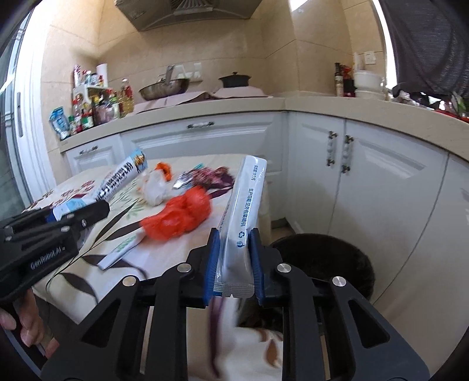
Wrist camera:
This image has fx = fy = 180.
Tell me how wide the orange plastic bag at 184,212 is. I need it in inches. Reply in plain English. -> 1.7 in wide.
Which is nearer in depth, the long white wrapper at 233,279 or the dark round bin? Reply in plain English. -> The nearer one is the long white wrapper.
